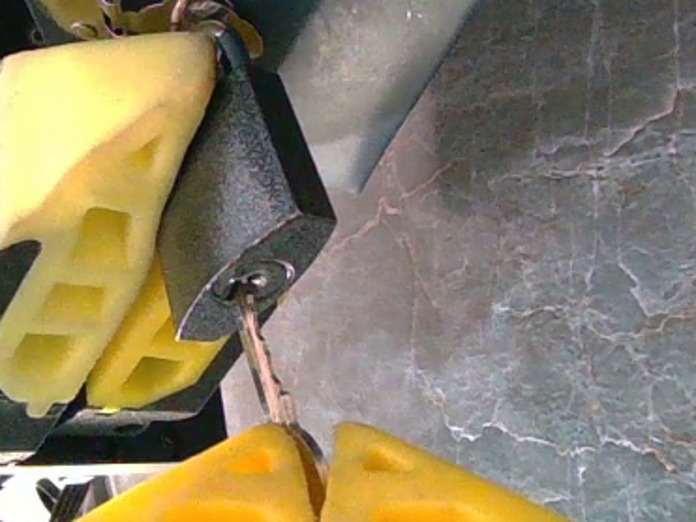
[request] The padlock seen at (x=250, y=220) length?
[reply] 40 millimetres or so.
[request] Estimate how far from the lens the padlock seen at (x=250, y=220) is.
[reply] 102 millimetres, roughly.
